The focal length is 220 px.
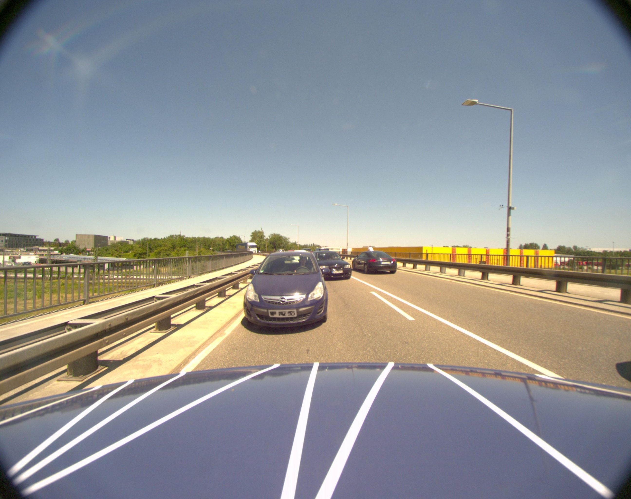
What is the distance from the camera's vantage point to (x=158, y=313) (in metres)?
3.24

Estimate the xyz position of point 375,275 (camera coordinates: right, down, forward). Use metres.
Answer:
(3.45, 1.37, 13.07)

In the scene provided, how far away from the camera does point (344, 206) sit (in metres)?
36.5

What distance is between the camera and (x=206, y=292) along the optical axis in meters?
4.76

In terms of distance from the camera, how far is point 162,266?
26.2 ft

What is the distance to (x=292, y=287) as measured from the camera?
439 cm

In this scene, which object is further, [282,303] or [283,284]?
[283,284]

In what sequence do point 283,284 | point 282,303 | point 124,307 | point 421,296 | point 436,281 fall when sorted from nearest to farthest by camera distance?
point 282,303, point 283,284, point 124,307, point 421,296, point 436,281

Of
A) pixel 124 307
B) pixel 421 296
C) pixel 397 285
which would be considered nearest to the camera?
pixel 124 307

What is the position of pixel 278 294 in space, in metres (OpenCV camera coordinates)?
(-0.72, 0.79, 4.12)

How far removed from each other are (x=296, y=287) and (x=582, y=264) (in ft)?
35.0

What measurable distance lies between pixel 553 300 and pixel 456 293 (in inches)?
91.9

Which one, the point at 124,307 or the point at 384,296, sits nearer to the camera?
the point at 124,307

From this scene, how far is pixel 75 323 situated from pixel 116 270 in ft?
6.35

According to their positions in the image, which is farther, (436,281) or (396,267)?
(396,267)

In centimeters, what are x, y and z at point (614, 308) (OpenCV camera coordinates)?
(716, 136, 534)

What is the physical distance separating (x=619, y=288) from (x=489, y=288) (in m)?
3.11

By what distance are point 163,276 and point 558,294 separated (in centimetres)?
1271

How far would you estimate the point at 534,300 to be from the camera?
6408 mm

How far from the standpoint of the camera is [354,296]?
7620 millimetres

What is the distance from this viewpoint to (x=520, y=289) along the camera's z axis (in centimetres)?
773

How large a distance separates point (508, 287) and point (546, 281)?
176 cm

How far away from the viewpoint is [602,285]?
5395mm
